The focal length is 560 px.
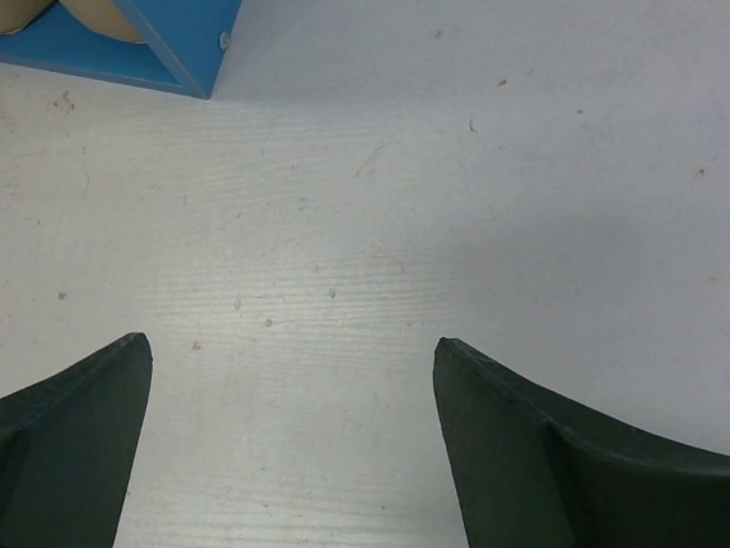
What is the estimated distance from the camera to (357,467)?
281 millimetres

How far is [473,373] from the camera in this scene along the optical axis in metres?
0.12

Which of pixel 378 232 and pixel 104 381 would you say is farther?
pixel 378 232

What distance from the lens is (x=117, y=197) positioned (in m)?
0.32

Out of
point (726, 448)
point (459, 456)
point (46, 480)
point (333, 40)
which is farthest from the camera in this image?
point (333, 40)

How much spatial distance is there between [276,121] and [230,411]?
165 millimetres

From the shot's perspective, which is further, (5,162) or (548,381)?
(5,162)

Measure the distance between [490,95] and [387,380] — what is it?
0.528 feet

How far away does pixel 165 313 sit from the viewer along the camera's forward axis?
0.31 m

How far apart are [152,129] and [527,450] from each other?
307mm

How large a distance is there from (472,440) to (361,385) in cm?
17.2

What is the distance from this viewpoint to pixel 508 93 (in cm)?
30.8

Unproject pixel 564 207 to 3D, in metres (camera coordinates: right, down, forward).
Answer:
(0.099, -0.033, 0.294)

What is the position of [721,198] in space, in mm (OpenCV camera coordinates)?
(170, -36, 286)

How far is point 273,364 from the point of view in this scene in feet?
0.97

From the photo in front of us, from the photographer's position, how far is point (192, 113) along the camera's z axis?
0.33 m

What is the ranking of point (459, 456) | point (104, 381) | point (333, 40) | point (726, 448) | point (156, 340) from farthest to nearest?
point (333, 40) → point (156, 340) → point (726, 448) → point (459, 456) → point (104, 381)

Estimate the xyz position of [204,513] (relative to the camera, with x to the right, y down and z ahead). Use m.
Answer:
(-0.085, 0.127, 0.285)

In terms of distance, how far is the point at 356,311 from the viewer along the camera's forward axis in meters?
0.30

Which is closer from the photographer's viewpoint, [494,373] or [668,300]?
[494,373]

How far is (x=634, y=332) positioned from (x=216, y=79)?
266mm

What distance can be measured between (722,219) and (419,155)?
0.484 ft

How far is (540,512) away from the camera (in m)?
0.09
